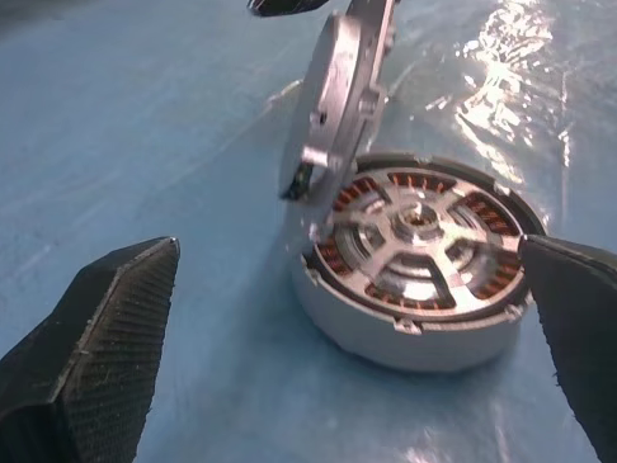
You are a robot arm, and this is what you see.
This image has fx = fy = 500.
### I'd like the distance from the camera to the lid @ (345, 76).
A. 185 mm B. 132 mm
B

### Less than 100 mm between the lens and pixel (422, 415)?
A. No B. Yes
A

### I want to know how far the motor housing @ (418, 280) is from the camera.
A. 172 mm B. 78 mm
A

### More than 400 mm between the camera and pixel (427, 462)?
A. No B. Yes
A

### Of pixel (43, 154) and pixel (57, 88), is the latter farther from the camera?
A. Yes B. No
A

